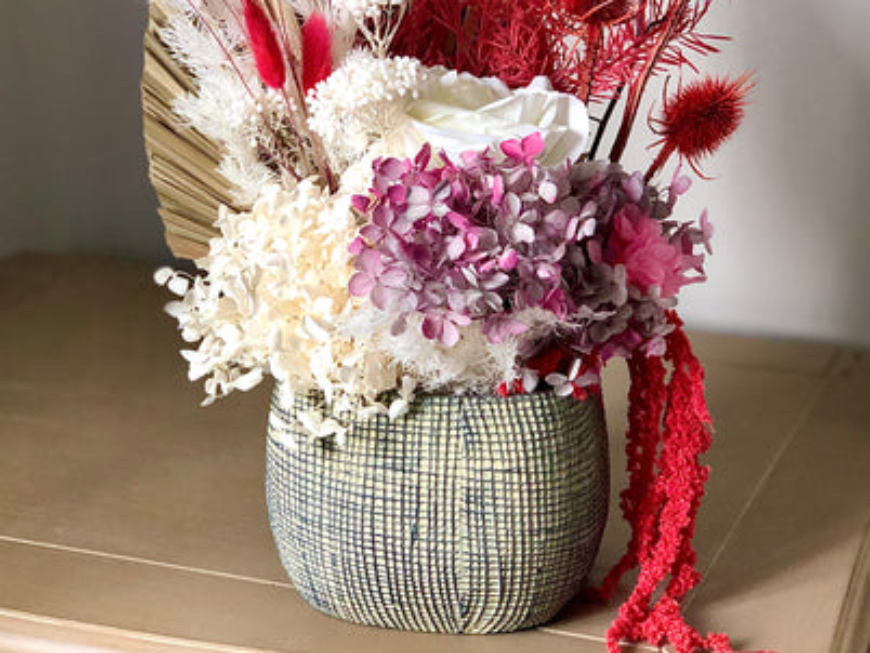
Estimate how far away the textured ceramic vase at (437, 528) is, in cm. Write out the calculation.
Opposite edges: (267, 513), (607, 513)
Real size ≈ 18.5 cm
Size in pixels = 607 - 267 = 340 px
Focal length ≈ 1470 px
Distance = focal length · real size / size in pixels = 1470 · 18.5 / 340 = 80.0 cm
